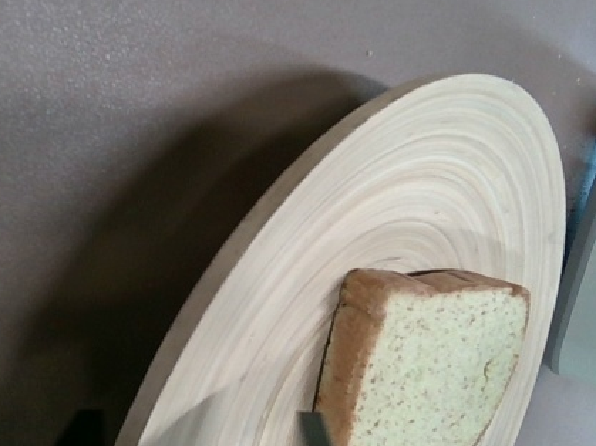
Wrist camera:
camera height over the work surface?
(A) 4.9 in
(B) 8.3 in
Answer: A
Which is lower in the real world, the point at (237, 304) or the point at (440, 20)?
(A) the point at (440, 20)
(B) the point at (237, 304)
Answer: A
